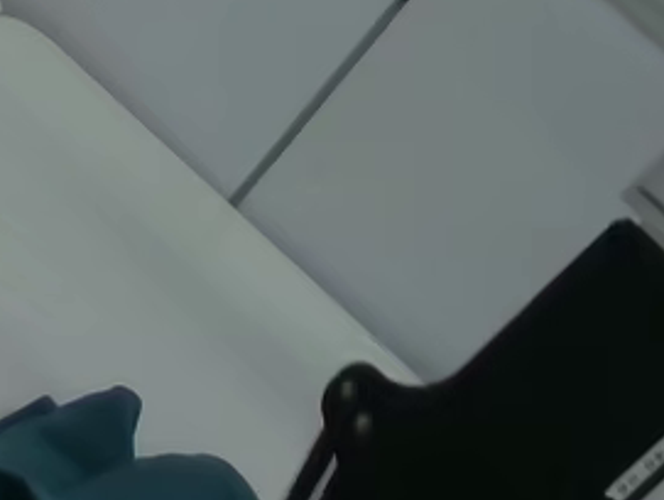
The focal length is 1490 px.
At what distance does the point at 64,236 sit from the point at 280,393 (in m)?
0.126

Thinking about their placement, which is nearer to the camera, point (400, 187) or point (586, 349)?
point (586, 349)

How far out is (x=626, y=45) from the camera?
809 millimetres

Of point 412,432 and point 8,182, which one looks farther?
point 8,182

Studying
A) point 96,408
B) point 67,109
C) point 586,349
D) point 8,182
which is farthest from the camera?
point 67,109

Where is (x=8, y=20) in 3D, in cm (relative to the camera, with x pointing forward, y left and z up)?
(86.7, 19.1, 13.6)

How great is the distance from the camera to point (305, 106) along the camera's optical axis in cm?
86.2

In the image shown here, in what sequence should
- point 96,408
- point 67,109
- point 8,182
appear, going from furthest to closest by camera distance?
point 67,109 > point 8,182 > point 96,408

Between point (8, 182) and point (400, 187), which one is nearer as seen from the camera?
point (8, 182)

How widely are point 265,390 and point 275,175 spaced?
20.5 centimetres

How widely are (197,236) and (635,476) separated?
0.491 m

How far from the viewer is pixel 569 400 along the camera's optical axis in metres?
0.334

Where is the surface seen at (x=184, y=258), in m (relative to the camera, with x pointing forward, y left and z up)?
(0.761, 0.075, -0.005)

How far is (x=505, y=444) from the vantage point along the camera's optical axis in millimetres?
337

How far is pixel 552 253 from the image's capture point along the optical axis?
33.02 inches

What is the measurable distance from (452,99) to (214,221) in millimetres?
150

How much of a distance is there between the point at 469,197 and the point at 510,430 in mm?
514

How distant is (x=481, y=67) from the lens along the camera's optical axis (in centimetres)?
83.1

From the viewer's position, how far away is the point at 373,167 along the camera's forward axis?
0.858 meters

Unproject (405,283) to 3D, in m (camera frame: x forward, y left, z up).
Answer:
(0.865, -0.042, -0.019)

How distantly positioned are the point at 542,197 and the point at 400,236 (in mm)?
83

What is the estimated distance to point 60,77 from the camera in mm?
849

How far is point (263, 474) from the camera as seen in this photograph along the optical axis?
0.629 m
